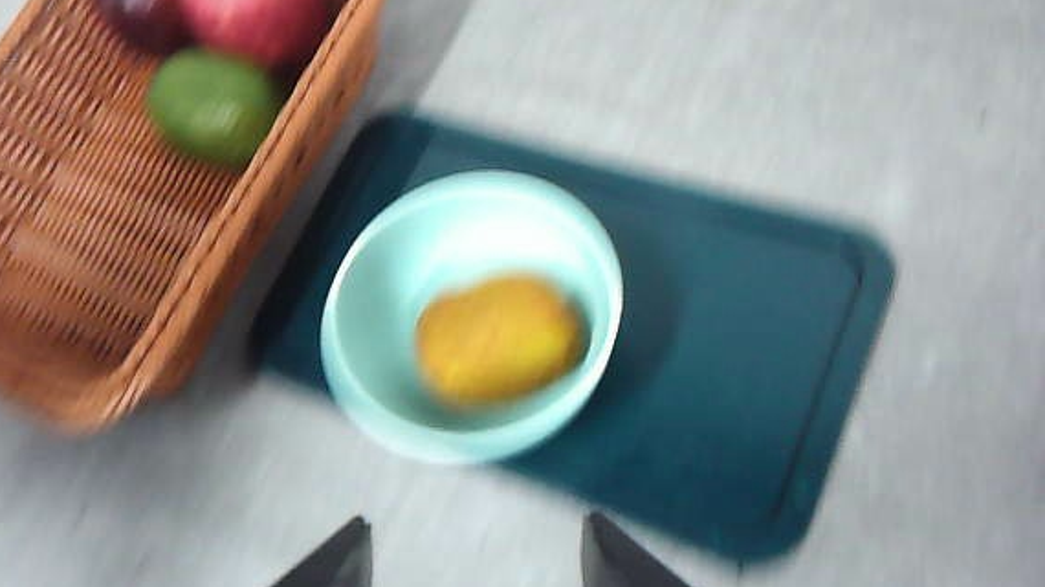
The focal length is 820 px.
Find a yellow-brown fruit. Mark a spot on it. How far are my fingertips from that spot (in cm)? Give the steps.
Where the fingertips would meet: pixel (479, 543), depth ≈ 12.3 cm
Yellow-brown fruit: pixel (215, 107), depth ≈ 39.9 cm
Forward = object depth - fingertip depth = 39.9 - 12.3 = 27.6 cm
Right of the fingertips ≈ -12.5 cm
Down from the fingertips ≈ -14.4 cm
Total distance = √(forward² + right² + down²) = √(27.6² + (-12.5)² + (-14.4)²) = 33.5 cm
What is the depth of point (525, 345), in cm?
33.2
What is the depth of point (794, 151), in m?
0.39
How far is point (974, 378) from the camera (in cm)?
33.7
